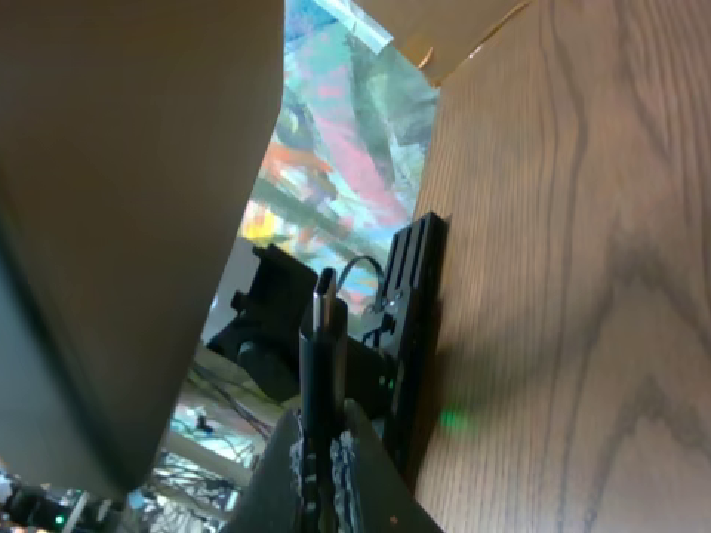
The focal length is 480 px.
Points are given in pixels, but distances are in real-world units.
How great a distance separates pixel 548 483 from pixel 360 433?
0.756 ft

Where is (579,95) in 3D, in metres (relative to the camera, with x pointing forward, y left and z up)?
(0.449, -0.199, 0.154)

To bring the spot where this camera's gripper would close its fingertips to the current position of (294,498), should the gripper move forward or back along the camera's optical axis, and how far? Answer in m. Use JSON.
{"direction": "back", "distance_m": 0.029}

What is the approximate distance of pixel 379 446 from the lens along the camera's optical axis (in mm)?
78

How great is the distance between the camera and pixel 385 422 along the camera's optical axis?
1.214 feet

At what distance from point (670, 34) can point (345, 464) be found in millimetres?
455

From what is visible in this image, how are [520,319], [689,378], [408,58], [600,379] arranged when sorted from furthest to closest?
[408,58]
[520,319]
[600,379]
[689,378]

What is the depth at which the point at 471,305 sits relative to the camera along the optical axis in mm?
408

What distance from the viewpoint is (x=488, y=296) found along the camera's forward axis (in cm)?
39.8

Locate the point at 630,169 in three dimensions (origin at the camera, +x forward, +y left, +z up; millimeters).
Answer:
(350, -189, 67)

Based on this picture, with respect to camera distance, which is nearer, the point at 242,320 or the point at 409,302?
the point at 242,320

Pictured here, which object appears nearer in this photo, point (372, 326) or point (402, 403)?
point (402, 403)

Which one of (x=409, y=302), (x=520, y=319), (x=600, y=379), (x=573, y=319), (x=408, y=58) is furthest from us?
(x=408, y=58)

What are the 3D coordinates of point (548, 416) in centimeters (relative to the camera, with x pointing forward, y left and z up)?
(29.3, -11.2, -8.8)

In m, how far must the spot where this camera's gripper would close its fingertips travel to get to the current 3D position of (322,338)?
0.022

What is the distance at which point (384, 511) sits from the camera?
62mm

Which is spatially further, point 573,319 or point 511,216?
point 511,216

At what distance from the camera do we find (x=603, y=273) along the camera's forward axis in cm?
31.9

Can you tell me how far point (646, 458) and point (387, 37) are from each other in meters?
0.682

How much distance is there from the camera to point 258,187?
108.1cm

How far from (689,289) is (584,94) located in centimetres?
24.2

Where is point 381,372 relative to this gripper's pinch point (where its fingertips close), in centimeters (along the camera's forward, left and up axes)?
(29.2, -2.9, -5.0)

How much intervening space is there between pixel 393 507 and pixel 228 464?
1.637 m

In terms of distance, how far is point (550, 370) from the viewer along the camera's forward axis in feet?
1.018

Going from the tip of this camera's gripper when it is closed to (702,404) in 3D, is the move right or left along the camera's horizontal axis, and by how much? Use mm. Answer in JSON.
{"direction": "right", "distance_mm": 166}

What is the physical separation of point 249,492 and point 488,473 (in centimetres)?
27.4

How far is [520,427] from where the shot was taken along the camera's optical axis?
304 millimetres
